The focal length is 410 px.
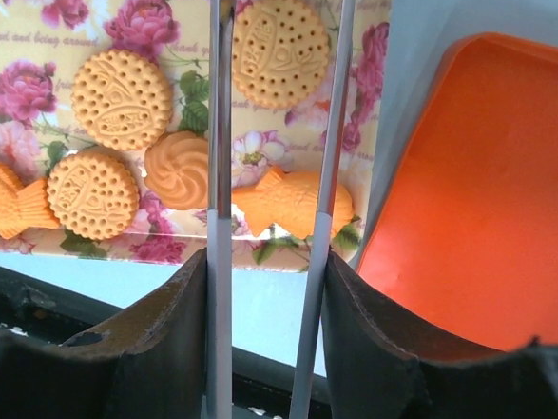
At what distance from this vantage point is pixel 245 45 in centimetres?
18.6

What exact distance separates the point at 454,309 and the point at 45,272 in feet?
0.806

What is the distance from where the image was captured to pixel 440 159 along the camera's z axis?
210 mm

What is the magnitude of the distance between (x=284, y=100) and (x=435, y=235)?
0.360ft

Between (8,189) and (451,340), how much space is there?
0.225 m

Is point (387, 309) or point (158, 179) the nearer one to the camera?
point (387, 309)

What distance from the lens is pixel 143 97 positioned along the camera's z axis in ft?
0.636

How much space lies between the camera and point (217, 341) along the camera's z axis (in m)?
0.123

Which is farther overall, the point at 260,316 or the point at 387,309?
the point at 260,316

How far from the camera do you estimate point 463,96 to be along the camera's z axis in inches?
7.85

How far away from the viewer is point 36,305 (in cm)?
26.6

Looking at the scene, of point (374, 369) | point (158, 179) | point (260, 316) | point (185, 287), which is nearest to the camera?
point (374, 369)

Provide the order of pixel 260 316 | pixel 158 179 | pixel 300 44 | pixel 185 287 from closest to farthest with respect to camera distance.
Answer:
1. pixel 185 287
2. pixel 300 44
3. pixel 158 179
4. pixel 260 316

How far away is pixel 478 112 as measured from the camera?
0.202 metres

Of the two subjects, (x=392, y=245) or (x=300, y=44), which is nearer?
(x=300, y=44)

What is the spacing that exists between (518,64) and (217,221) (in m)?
0.167

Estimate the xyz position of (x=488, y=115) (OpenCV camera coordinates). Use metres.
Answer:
(0.102, -0.046, 0.202)

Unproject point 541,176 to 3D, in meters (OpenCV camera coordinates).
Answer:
(0.135, -0.017, 0.212)

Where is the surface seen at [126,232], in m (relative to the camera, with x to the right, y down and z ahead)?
(-0.086, 0.013, 0.230)

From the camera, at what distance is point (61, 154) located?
217mm

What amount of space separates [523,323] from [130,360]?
0.247 metres

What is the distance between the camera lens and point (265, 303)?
0.245 metres

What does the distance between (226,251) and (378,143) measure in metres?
0.119
